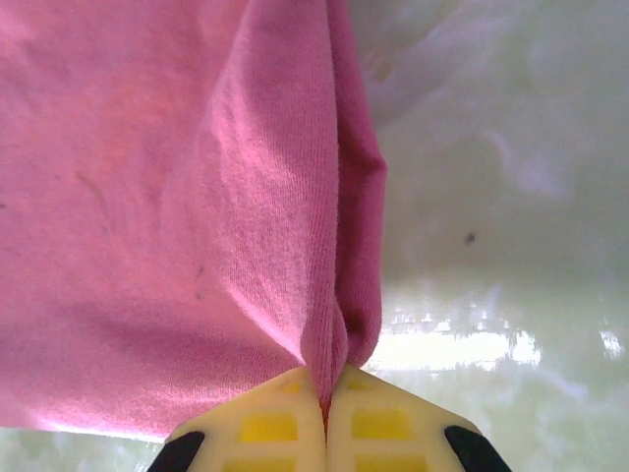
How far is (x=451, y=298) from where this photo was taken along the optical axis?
0.415 ft

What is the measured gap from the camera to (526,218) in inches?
4.50

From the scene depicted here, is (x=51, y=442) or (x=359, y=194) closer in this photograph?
(x=359, y=194)

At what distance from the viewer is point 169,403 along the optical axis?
145 mm

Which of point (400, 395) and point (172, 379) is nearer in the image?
point (400, 395)

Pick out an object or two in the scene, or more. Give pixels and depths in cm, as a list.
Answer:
- pink cloth (146,197): 15.1 cm

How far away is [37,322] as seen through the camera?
17.6 centimetres

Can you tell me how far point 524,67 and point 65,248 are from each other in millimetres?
190

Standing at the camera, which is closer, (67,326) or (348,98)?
(348,98)

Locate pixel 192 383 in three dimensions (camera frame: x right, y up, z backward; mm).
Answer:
(-47, -55, -142)

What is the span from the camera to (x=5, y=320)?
0.182 metres

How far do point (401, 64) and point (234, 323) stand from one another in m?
0.103

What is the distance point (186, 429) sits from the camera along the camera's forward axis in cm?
6.5

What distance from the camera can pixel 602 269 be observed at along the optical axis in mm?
110

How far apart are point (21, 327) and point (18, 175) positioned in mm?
71

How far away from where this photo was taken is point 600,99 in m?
0.102

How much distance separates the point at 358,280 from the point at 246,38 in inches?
3.26

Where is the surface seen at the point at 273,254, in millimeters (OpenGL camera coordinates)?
(-14, -6, -121)
